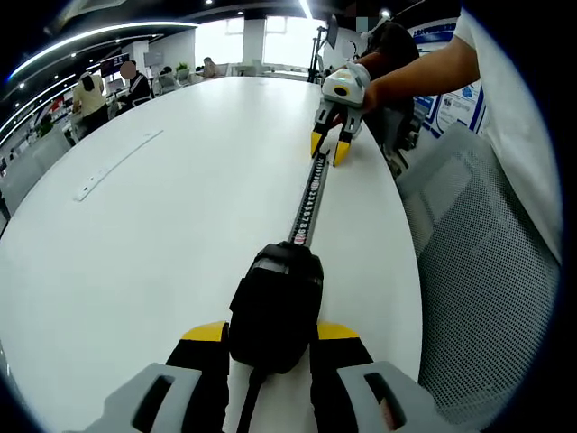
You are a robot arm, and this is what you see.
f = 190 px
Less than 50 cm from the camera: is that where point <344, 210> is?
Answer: yep
